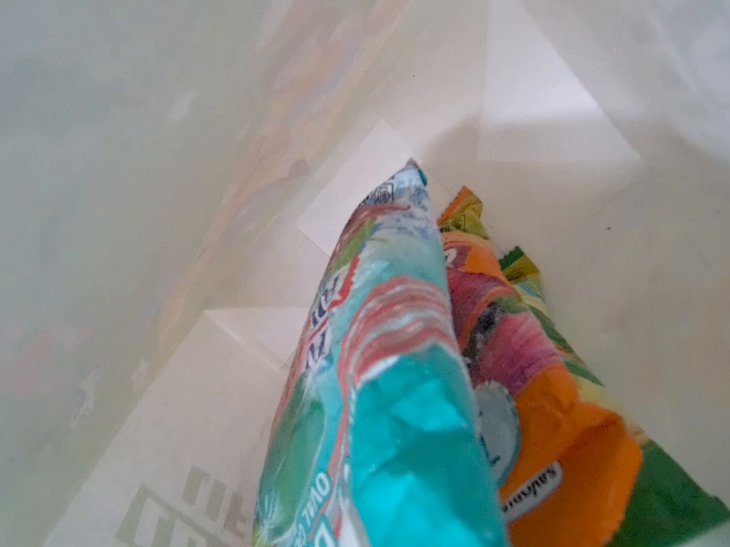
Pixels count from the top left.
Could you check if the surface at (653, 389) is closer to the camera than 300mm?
Yep.

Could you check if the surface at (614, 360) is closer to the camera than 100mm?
Nope.

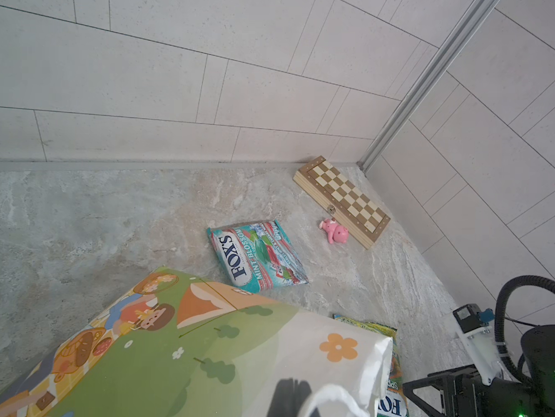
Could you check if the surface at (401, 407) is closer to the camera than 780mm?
Yep.

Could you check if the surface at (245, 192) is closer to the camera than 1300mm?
Yep.

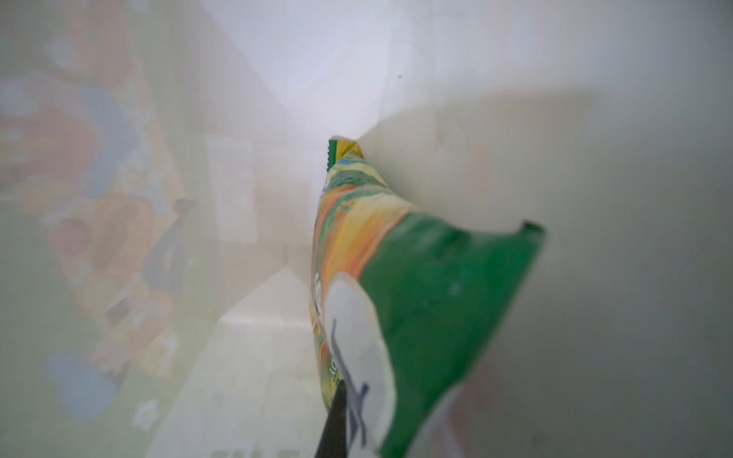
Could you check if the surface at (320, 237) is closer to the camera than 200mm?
Yep.

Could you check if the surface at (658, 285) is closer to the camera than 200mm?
Yep.

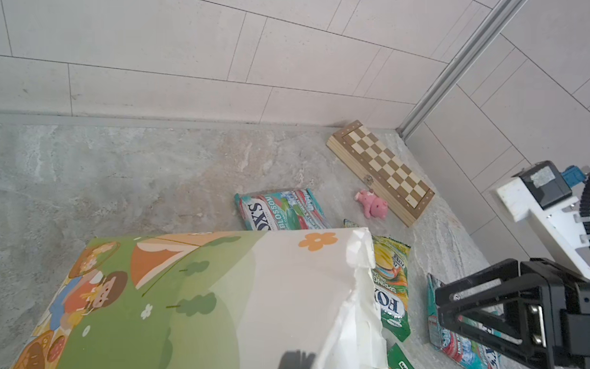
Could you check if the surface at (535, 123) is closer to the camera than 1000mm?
Yep.

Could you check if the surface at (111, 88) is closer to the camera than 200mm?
Nope.

